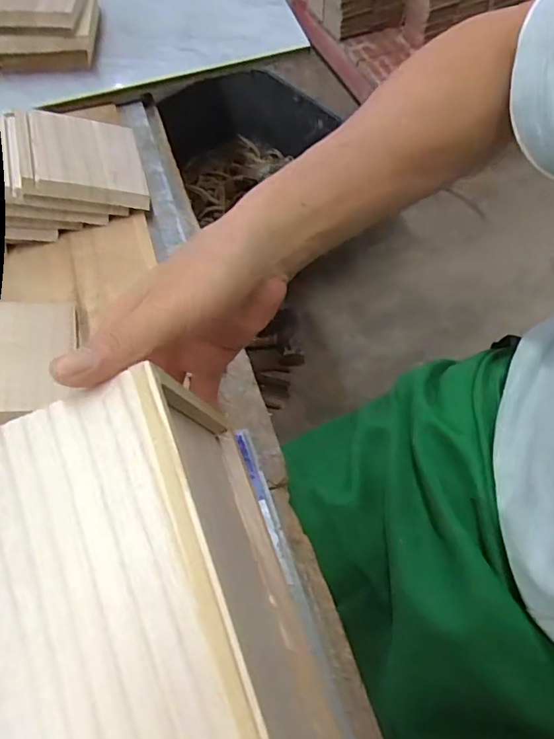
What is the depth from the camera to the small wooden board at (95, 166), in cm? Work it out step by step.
Edges: (27, 113), (149, 209)
Physical span across the view ≈ 12.6 cm
Span in pixels = √((149 − 27)² + (209 − 113)²) = 155 px
Focal length ≈ 520 px
Depth = focal length × physical span / span in pixels = 520 × 12.6 / 155 = 42.3 cm
